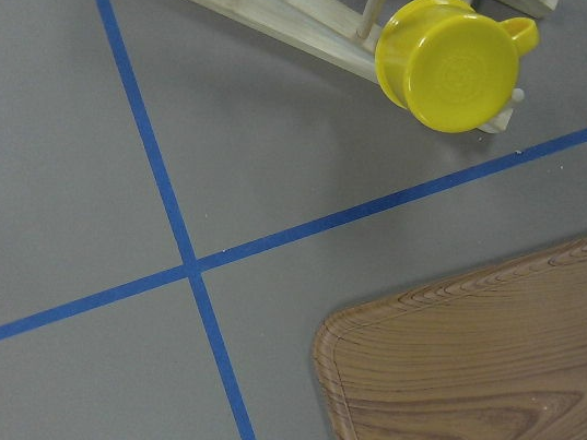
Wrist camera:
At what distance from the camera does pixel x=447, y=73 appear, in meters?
about 0.291 m
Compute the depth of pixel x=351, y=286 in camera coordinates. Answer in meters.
about 0.383 m
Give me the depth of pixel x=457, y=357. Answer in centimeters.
about 36.7 cm
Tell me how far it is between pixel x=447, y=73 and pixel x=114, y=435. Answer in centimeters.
about 33.8 cm
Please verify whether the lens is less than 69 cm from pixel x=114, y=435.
yes
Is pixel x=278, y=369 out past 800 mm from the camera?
no
